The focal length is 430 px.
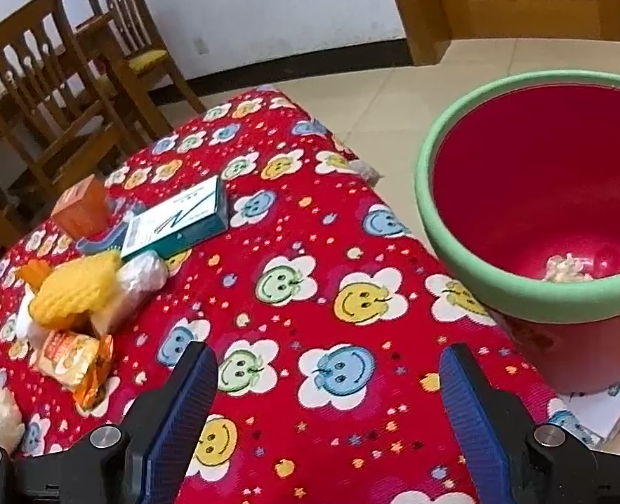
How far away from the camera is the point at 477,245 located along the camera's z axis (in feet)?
1.433

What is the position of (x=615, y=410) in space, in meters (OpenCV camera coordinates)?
(0.305, 0.164, 0.338)

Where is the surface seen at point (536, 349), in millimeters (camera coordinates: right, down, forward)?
(185, 82, 317)

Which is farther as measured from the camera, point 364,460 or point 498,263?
point 498,263

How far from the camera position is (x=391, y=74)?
1.635 metres

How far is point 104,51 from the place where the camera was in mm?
1301

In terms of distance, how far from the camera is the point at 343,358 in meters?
0.201

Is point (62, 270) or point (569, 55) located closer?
point (62, 270)

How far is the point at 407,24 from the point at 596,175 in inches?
53.77

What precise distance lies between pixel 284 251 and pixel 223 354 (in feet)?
0.244

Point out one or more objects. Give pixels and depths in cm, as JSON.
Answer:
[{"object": "red bin", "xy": [574, 214], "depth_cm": 42.3}, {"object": "small pale scrap", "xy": [567, 268], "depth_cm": 42.6}]

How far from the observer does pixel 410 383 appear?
0.578 feet

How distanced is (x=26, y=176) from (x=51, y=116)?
31.9 centimetres

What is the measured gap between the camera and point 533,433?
72mm

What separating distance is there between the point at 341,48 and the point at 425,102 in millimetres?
543

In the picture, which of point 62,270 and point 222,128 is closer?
point 62,270

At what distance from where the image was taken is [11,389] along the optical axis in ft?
0.968

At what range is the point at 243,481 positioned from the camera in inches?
6.87
